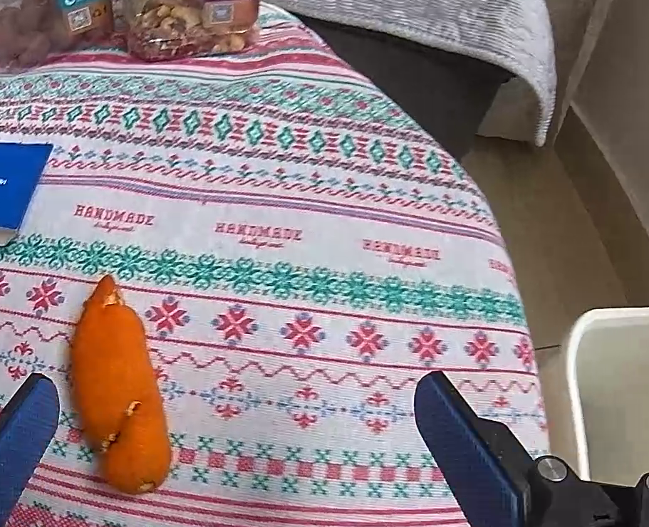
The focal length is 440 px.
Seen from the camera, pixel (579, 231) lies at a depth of 0.67m.
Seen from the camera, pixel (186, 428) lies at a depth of 0.15m.
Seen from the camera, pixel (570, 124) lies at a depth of 0.74m.
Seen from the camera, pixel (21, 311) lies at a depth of 0.16m.
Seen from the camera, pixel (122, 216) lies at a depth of 0.20m.
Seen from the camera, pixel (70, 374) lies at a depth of 0.15m.
